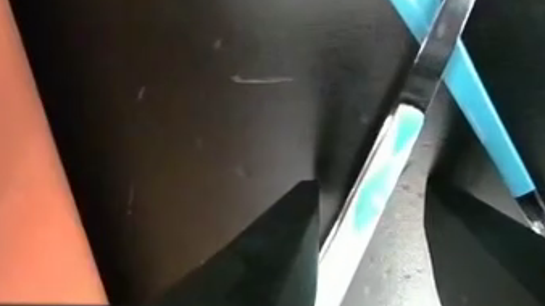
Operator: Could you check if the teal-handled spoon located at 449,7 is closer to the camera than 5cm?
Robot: Nope.
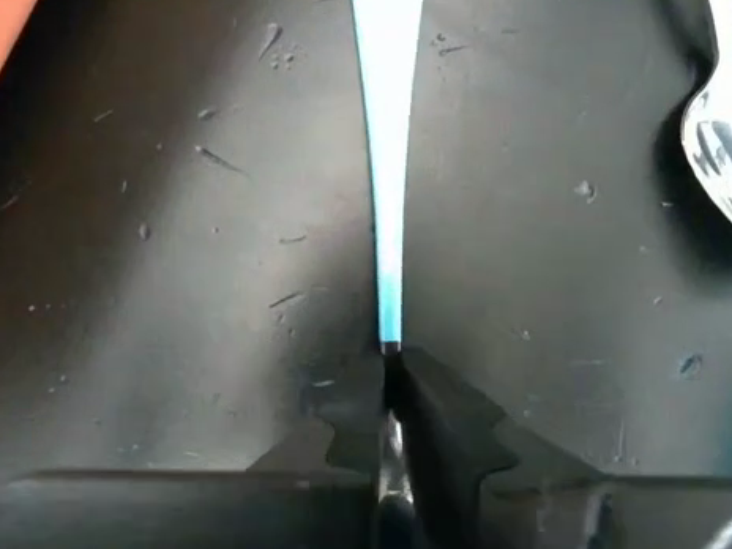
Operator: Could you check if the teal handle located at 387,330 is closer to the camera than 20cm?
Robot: Yep.
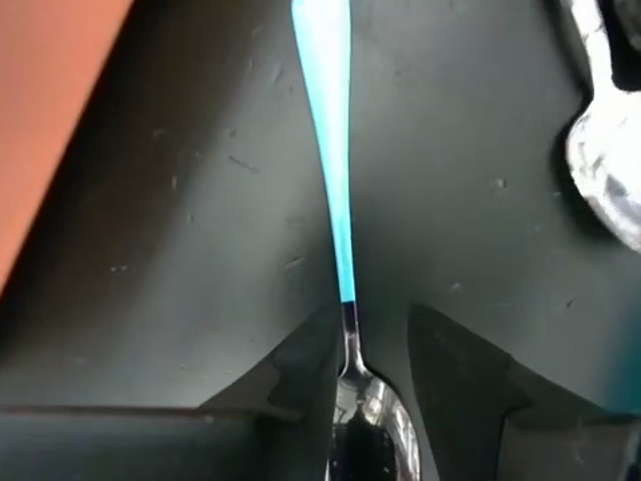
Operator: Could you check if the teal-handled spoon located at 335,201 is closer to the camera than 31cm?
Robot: Yep.
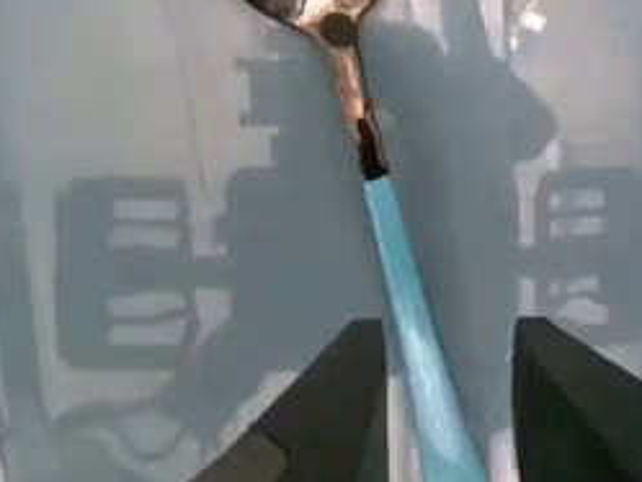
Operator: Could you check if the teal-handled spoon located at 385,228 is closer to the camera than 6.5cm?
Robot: Nope.
